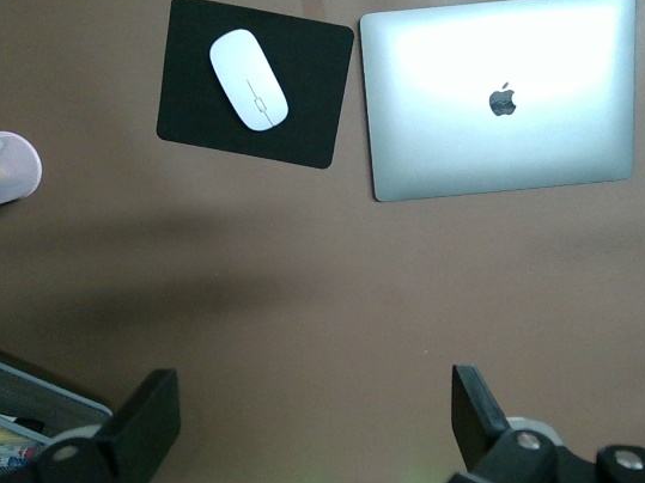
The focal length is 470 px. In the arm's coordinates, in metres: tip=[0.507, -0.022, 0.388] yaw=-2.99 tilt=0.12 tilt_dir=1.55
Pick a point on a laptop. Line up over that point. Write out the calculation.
Laptop: pixel (493, 96)
Going straight down, the gripper lands at: (344, 188)
Gap right in the image ≈ 0.172 m
Gap up in the image ≈ 0.103 m
Image right, in the arm's axes = (cos(yaw), sin(yaw)) = (cos(-2.99), sin(-2.99)) = (-0.989, -0.151)
Image up, in the arm's axes = (-sin(yaw), cos(yaw)) = (0.151, -0.989)
Move = gap right × image right + gap up × image up = 0.172 × (-0.989, -0.151) + 0.103 × (0.151, -0.989) = (-0.155, -0.128) m
New position = tip + move = (0.507, -0.022) + (-0.155, -0.128) = (0.352, -0.150) m
Length of the move = √((-0.155)² + (-0.128)²) = 0.201 m
Already lined up (within 0.02 m)? 0.201 ≥ 0.02, so no
